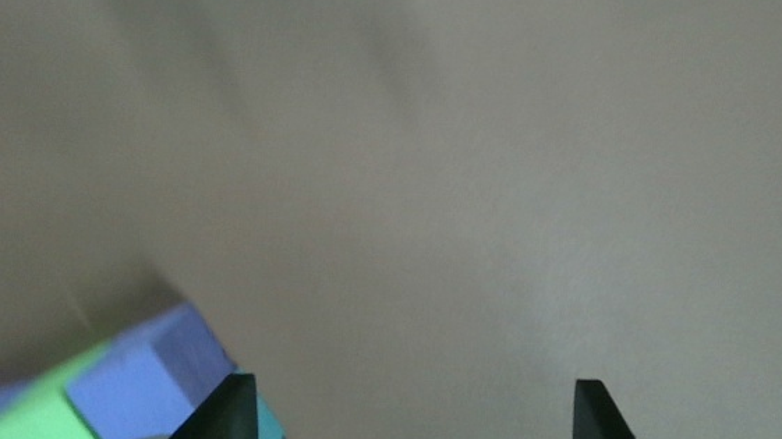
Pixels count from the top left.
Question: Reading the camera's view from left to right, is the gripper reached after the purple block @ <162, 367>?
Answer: yes

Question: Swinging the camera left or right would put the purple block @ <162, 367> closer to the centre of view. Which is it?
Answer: left

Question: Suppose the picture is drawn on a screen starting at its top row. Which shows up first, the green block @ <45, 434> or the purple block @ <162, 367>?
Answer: the purple block

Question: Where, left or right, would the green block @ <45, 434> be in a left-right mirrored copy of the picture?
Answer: right

